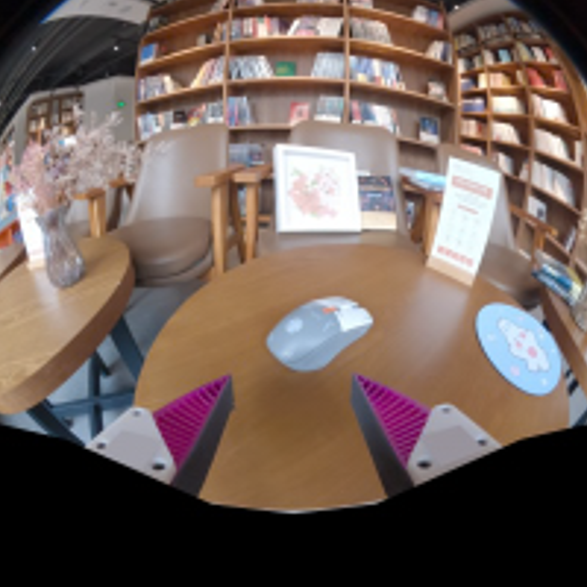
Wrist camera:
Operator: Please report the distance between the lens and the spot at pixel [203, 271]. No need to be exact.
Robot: It's about 78cm away.
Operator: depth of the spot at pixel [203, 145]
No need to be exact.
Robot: About 90cm.
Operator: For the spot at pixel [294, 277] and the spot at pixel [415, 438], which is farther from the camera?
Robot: I'd go with the spot at pixel [294, 277].
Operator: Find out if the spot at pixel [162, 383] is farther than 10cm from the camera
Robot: yes
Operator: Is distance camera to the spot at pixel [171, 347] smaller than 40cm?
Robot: yes
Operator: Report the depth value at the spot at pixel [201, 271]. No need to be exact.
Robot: 77cm or so.
